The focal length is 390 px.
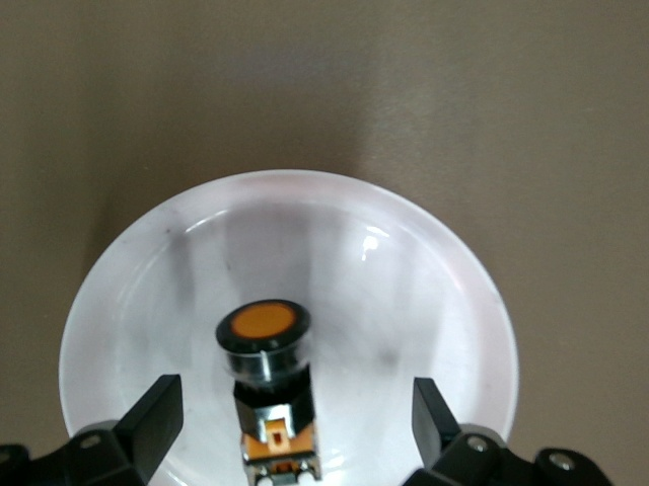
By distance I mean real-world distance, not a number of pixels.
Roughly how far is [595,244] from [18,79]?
24.7 cm

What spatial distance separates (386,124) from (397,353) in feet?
0.323

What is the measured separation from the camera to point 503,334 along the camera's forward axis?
0.161 m

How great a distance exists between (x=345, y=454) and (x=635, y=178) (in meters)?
0.178

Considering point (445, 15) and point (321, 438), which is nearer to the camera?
point (445, 15)

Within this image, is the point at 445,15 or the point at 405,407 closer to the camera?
the point at 445,15

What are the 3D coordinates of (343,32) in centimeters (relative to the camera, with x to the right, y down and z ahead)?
(0.6, -8.1, 15.0)

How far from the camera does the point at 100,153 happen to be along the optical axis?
0.512ft

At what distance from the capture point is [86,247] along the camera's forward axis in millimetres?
164

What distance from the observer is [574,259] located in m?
0.174

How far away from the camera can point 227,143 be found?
0.516ft

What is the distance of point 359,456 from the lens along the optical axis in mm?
184

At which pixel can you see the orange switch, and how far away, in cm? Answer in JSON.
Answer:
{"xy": [266, 384], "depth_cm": 13.6}

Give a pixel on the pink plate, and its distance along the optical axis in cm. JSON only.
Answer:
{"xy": [406, 284], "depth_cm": 16.4}

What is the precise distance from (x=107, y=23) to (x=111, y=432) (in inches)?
5.63

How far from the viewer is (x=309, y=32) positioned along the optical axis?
149 mm

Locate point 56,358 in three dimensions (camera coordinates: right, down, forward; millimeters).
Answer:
(-122, 52, 175)

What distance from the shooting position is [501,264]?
0.568 ft
